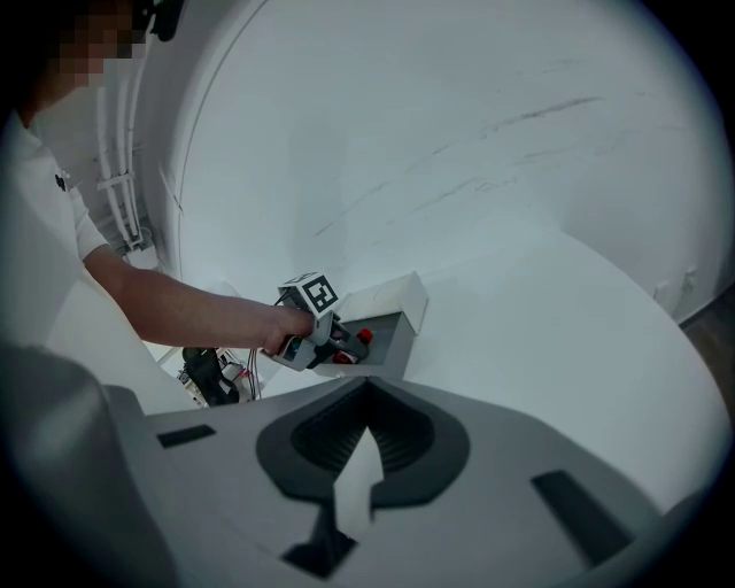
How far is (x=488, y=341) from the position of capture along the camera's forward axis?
0.723 feet

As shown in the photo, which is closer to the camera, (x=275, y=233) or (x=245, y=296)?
(x=275, y=233)

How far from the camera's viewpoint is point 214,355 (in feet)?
4.020

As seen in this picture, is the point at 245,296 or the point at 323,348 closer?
the point at 323,348

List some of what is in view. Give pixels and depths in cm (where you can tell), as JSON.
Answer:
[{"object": "box", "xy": [395, 304], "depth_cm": 33.1}, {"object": "red cap", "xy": [363, 337]}]

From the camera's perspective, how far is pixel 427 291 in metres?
0.427

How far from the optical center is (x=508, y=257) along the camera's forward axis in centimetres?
34.5

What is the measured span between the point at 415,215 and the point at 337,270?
1.119 ft

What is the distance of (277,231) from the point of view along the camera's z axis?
63.8 centimetres

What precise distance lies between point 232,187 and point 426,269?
35.17 inches

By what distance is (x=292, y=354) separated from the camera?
0.797 feet

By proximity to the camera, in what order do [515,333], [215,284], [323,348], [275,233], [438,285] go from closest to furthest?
1. [515,333]
2. [323,348]
3. [438,285]
4. [275,233]
5. [215,284]

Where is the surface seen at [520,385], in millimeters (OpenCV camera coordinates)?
(173, 105, 145)

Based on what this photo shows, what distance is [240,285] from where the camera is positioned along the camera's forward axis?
0.998m

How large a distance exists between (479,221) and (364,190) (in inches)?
12.59

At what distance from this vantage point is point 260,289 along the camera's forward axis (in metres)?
0.928

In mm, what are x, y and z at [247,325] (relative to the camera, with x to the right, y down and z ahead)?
(-168, 45, 210)

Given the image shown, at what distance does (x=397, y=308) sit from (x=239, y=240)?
90.3 centimetres
